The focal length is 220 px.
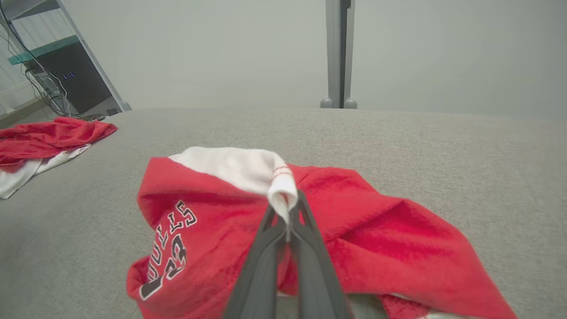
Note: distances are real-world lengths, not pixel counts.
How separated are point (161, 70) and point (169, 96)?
0.111 meters

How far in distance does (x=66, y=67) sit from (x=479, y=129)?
7.935 ft

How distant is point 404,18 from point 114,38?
0.998m

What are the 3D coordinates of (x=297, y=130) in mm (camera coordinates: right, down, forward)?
(20, -69, 326)

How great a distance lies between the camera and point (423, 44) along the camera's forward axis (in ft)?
1.683

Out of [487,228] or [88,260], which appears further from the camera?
[88,260]

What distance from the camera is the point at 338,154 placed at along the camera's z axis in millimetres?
266

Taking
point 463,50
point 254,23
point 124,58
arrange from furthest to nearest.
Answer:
point 124,58, point 254,23, point 463,50

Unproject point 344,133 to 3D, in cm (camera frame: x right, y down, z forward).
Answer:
(8.6, -6.1, 30.5)

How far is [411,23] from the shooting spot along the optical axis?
49.4 cm

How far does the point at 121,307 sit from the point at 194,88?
83.7 centimetres

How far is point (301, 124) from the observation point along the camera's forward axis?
13.45 inches

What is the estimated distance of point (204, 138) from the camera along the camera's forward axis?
35.2 cm

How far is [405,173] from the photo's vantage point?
227 millimetres

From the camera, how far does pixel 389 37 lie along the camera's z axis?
1.733 feet

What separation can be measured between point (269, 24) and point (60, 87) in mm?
1893

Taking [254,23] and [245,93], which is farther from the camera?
[245,93]

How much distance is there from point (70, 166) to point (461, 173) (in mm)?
566

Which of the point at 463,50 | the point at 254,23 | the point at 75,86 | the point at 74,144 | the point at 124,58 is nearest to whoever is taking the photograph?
the point at 74,144

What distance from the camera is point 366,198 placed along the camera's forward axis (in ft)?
0.504

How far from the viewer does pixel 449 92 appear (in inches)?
22.01

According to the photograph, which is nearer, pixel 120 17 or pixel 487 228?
pixel 487 228

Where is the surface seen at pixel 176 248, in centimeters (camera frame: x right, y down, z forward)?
(-6.2, 4.1, 12.6)
